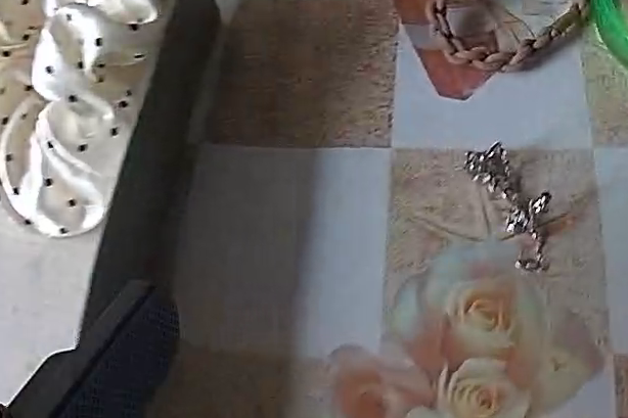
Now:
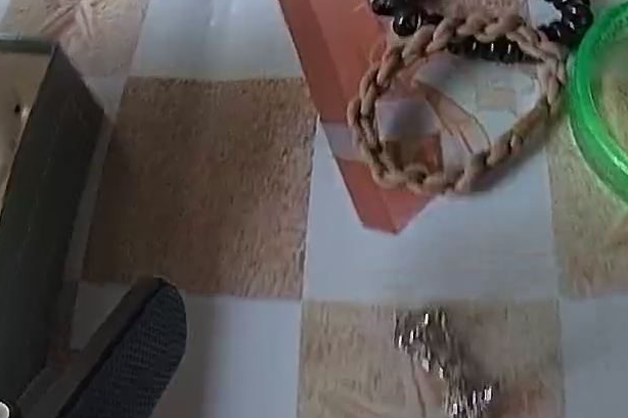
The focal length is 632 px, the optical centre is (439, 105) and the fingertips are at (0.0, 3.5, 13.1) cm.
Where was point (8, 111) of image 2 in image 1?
out of view
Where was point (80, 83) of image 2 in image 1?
out of view
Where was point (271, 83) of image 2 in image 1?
out of view
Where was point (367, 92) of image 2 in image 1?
out of view
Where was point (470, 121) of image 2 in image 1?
[518, 23]
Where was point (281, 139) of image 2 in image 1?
[371, 35]
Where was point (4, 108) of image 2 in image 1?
out of view
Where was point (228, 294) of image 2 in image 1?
[330, 146]
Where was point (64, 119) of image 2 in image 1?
[200, 13]
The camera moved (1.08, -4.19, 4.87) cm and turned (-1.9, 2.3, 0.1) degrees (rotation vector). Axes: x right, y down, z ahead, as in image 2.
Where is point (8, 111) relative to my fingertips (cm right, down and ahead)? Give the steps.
Match in image 1: out of view, so can't triangulate
Depth ≈ 12.5 cm
Right of the camera ≈ -10.2 cm
Down from the camera ≈ 0.1 cm
Offset = (right, down, depth) - fingertips = (-10.2, 0.1, 12.5) - (0.0, 3.5, 13.1) = (-10.2, -3.4, -0.6) cm
Would closing now pinch that exact spot? no
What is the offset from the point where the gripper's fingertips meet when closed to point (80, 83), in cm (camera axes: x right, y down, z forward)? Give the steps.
Match in image 1: out of view, so can't triangulate
Depth ≈ 15.8 cm
Right of the camera ≈ -10.2 cm
Down from the camera ≈ -0.6 cm
Offset = (right, down, depth) - fingertips = (-10.2, -0.6, 15.8) - (0.0, 3.5, 13.1) = (-10.2, -4.1, 2.7) cm
Would closing now pinch that exact spot? no
